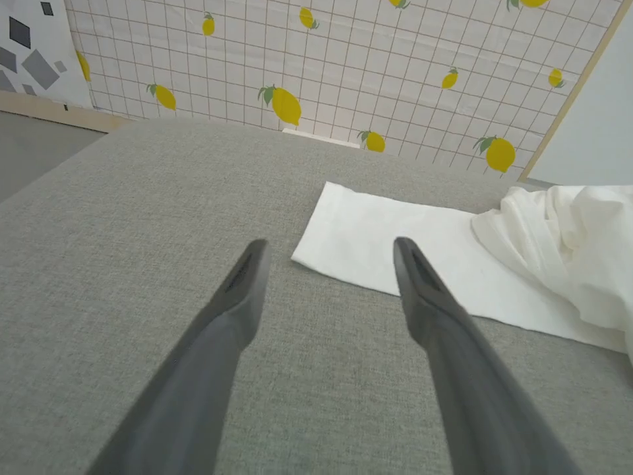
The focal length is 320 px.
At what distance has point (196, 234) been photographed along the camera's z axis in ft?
0.778

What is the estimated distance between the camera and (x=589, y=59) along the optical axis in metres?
0.686

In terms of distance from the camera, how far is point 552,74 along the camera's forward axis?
71.6 centimetres

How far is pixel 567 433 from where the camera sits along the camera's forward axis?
161mm

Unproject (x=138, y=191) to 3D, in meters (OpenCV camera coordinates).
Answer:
(-0.150, -0.039, 0.269)

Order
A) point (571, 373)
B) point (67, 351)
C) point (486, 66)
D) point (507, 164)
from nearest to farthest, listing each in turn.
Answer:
point (67, 351), point (571, 373), point (486, 66), point (507, 164)

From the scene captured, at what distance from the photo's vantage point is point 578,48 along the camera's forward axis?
0.675 m

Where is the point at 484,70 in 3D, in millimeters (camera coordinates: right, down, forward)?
(394, -392, 735)

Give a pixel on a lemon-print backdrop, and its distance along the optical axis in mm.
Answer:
(328, 66), 779 mm

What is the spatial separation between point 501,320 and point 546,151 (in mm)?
1060

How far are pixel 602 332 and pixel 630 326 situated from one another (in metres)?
0.026

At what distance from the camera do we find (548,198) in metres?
0.250

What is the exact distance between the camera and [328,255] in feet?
0.749

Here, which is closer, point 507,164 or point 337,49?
point 337,49

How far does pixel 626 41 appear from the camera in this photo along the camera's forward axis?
786 mm

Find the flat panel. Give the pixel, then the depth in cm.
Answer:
[364,233], 24.9 cm

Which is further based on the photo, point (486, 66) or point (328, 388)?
point (486, 66)

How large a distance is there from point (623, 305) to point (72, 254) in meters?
0.347

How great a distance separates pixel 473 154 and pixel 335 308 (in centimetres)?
83.3
